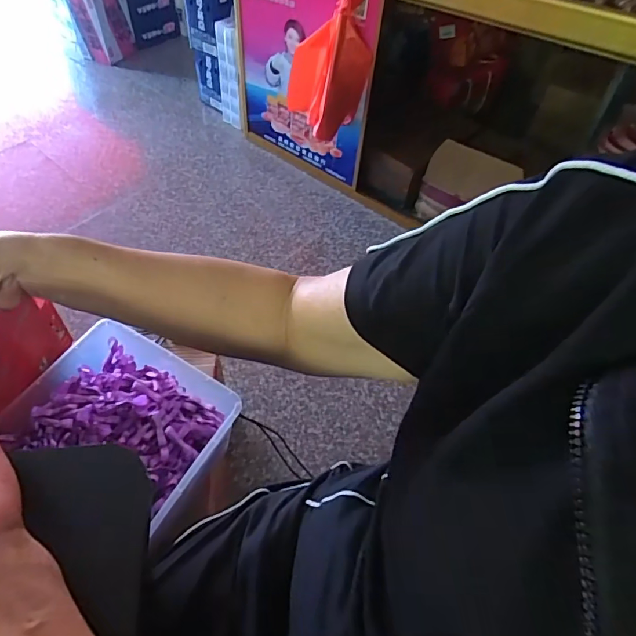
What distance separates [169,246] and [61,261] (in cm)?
123.2

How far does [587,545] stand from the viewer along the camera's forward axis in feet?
0.57

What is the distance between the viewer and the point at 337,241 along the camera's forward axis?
155.3cm

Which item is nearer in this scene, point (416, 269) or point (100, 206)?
point (416, 269)

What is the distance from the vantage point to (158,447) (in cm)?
69.6

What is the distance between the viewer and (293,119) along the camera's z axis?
1637 mm

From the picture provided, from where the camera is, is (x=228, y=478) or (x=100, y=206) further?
(x=100, y=206)

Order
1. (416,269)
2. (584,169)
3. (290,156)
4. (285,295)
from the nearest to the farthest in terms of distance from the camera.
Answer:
1. (584,169)
2. (416,269)
3. (285,295)
4. (290,156)

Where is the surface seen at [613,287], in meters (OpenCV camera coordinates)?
(0.115, -0.014, 0.197)

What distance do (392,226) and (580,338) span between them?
145.1 centimetres

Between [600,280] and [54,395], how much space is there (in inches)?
30.13

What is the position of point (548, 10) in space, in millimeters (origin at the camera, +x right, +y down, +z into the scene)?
(465, -630, 931)

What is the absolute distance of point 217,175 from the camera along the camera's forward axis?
1.75 m

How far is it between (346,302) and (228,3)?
1891mm

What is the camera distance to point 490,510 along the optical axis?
0.811 ft

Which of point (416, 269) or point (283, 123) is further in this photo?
point (283, 123)

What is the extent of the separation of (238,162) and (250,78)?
328 mm

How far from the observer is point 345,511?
44.0 centimetres

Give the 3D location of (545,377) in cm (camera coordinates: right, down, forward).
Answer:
(9.6, 2.4, 21.7)

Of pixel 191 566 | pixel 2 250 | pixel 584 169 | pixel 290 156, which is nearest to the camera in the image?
pixel 584 169

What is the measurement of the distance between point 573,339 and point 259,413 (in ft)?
3.31

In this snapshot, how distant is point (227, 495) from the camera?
1006 mm

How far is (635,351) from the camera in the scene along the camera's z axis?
0.19 m
